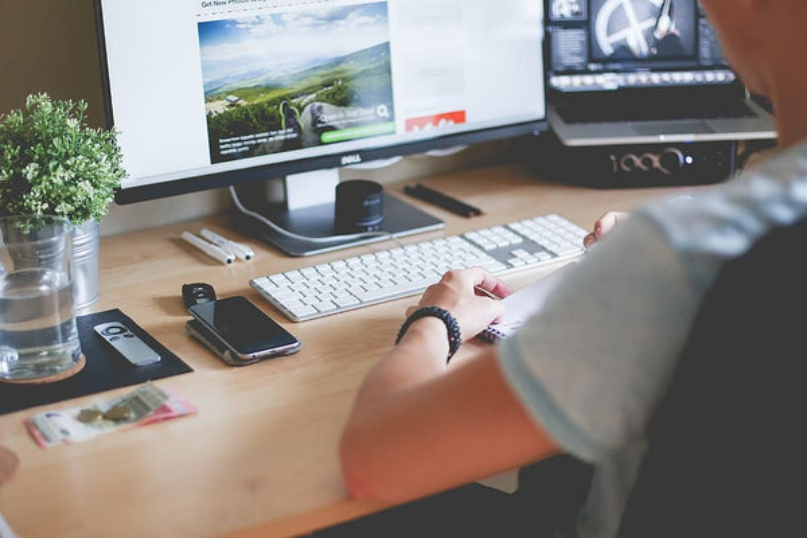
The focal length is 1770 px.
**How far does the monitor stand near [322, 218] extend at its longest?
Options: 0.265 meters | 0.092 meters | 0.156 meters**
0.265 meters

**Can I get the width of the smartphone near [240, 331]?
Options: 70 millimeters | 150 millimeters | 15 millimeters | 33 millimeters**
70 millimeters

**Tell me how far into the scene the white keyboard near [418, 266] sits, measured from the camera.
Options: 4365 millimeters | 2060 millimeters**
2060 millimeters

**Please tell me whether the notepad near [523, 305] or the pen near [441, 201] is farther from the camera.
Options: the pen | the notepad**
the pen

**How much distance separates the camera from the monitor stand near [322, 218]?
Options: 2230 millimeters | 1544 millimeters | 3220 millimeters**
2230 millimeters

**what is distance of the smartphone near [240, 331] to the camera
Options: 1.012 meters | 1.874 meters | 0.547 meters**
1.874 meters

